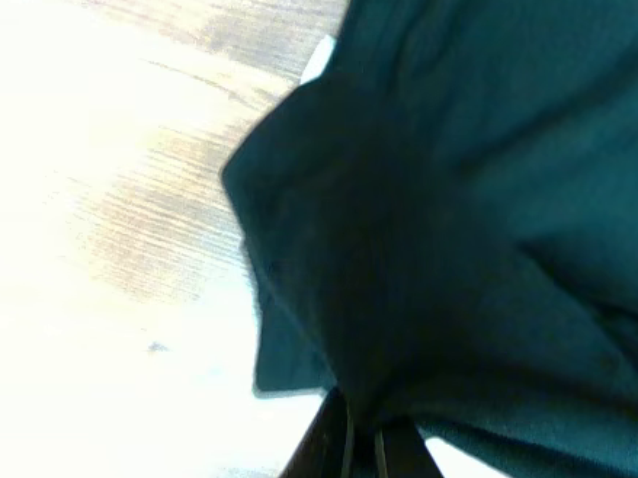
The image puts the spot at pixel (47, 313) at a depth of 29 cm.
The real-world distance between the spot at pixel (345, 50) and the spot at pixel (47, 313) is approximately 23 cm.
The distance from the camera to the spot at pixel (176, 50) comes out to 22 cm.
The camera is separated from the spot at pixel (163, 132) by 23 cm.
